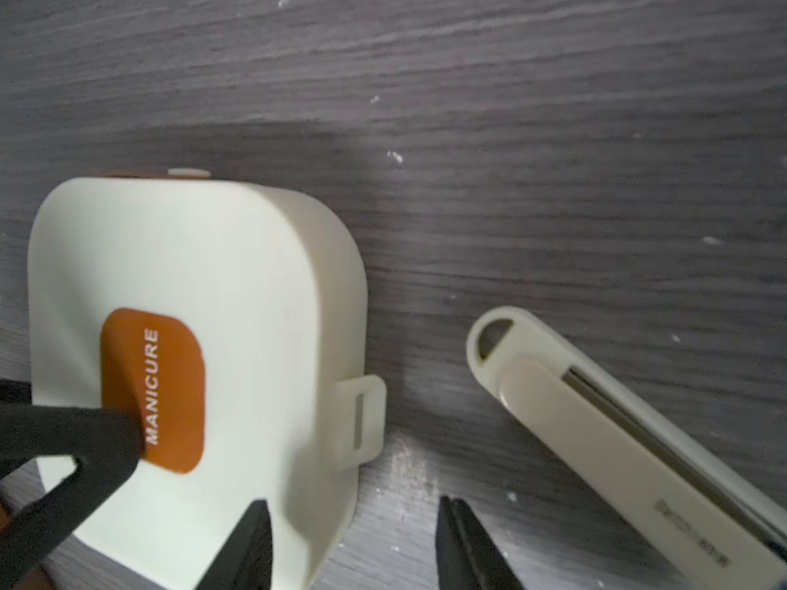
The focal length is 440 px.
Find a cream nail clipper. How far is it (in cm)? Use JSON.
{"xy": [641, 471], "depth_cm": 8.8}
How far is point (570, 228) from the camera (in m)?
0.098
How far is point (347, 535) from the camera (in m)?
0.132
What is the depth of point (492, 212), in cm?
10.4
